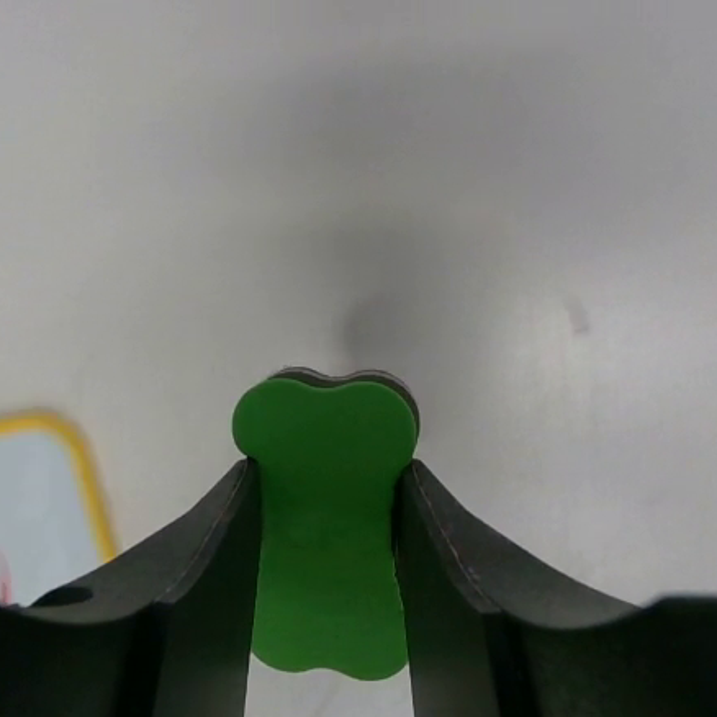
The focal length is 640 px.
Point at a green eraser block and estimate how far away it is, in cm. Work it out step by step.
Position in the image: (329, 442)
Edge pixels: (313, 666), (327, 378)
Size in the image = √((327 − 313)² + (666 − 378)²) = 288 px
Physical size ≈ 6.9 cm
Depth = focal length × physical size / size in the image = 640 × 6.9 / 288 = 15.3 cm
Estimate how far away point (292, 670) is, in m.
0.155
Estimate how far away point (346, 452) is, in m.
0.146
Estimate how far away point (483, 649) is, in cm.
6.3
